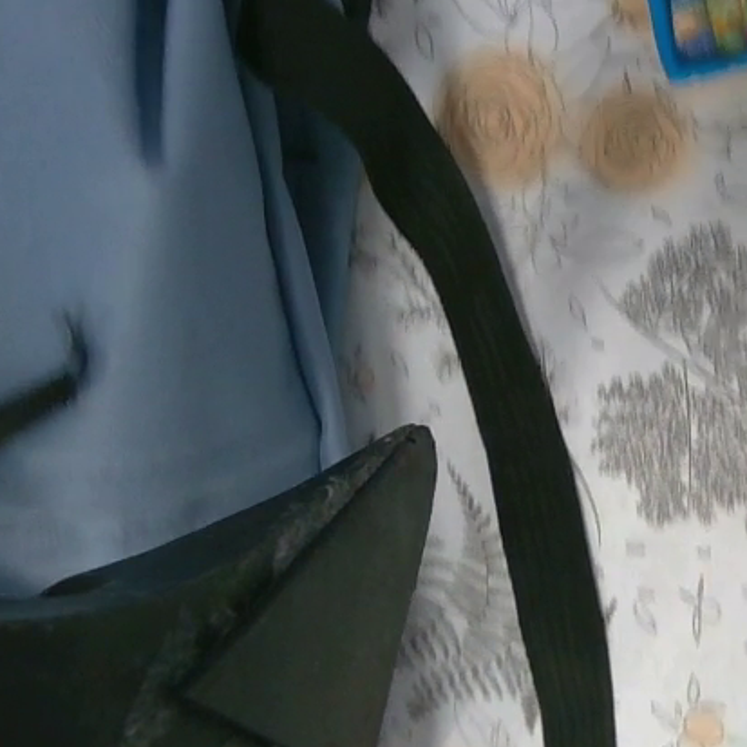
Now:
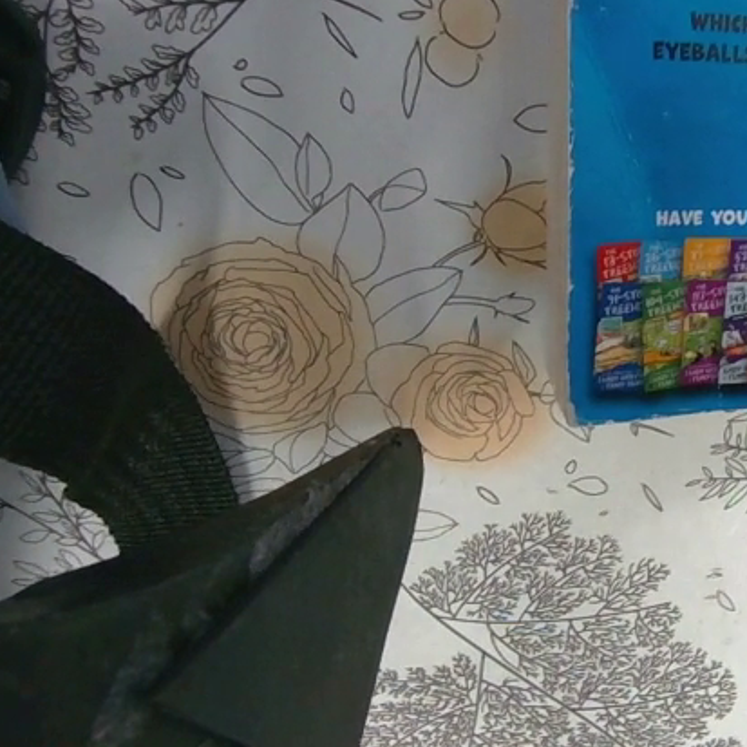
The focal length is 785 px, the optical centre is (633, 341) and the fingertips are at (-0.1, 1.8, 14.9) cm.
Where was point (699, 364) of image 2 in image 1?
out of view
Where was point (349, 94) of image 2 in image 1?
out of view
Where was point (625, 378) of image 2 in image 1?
[701, 47]
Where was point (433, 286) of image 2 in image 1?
[592, 51]
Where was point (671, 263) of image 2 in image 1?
out of view
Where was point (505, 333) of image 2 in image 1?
[647, 76]
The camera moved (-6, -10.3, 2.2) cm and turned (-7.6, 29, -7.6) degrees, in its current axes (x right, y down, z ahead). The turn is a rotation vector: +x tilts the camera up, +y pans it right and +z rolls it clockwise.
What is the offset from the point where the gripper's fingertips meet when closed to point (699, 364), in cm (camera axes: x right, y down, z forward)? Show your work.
Match in image 1: out of view, so can't triangulate
Depth ≈ 14.2 cm
Right of the camera = (x − centre x) × depth ÷ focal length = (699 − 633) × 14.2 ÷ 785 = 1.2 cm
Down from the camera = (y − centre y) × depth ÷ focal length = (364 − 341) × 14.2 ÷ 785 = 0.4 cm
From the fingertips = (right, down, depth) − fingertips = (1.2, 0.4, 14.2) − (-0.1, 1.8, 14.9) = (1.3, -1.4, -0.7) cm
Would the fingertips close on that exact spot? maybe
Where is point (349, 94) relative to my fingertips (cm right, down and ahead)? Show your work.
Match in image 1: out of view, so can't triangulate
Depth ≈ 13.7 cm
Right of the camera = (x − centre x) × depth ÷ focal length = (349 − 633) × 13.7 ÷ 785 = -5.0 cm
Down from the camera = (y − centre y) × depth ÷ focal length = (94 − 341) × 13.7 ÷ 785 = -4.3 cm
From the fingertips = (right, down, depth) − fingertips = (-5.0, -4.3, 13.7) − (-0.1, 1.8, 14.9) = (-4.9, -6.1, -1.2) cm
Would the fingertips close on that exact spot? no
